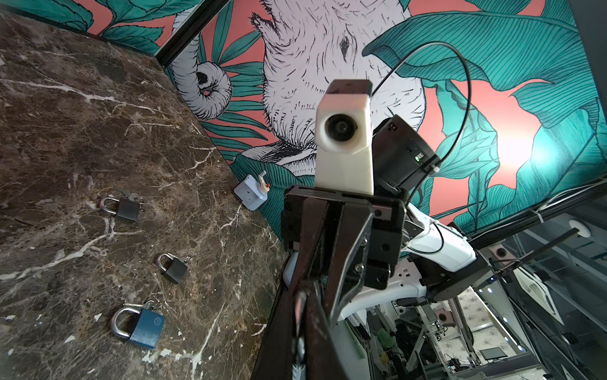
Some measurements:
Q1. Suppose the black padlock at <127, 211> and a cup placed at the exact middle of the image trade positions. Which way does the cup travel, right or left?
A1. left

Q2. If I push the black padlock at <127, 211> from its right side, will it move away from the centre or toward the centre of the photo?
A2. away from the centre

